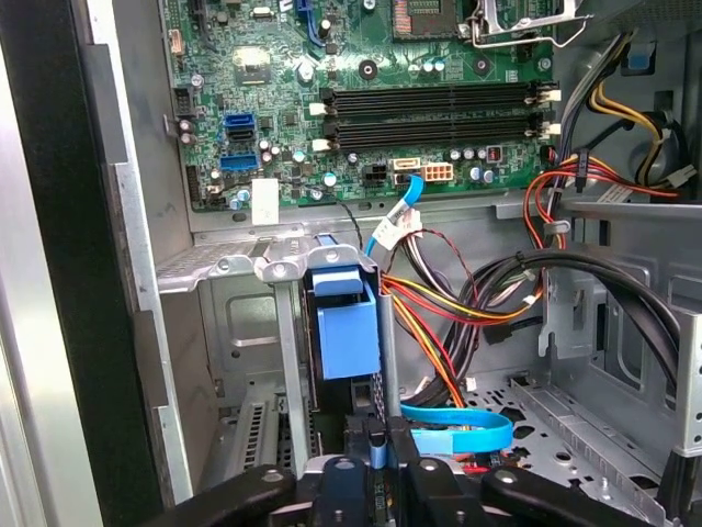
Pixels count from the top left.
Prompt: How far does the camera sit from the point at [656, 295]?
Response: 212mm

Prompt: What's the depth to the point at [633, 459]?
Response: 240mm

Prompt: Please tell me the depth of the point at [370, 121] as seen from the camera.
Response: 276mm

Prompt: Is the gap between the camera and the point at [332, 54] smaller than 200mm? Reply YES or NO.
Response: NO

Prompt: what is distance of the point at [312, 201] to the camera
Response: 283mm

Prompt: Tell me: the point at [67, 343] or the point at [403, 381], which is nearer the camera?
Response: The point at [67, 343]

